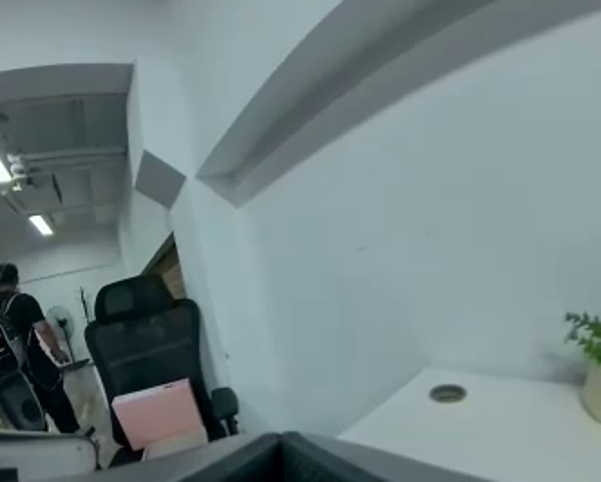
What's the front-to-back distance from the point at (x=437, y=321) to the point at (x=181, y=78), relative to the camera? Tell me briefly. 553 millimeters more distance.
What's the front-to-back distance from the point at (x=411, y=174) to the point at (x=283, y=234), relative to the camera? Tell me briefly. 356 millimeters more distance.
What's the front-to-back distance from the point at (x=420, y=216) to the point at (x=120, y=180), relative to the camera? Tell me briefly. 3016 millimeters more distance.
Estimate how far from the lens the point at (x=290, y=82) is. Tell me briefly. Its depth is about 660 millimeters.
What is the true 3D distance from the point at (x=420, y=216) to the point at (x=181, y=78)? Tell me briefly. 1129 millimeters or so.
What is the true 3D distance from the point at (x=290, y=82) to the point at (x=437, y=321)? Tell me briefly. About 651 millimeters, straight-line.
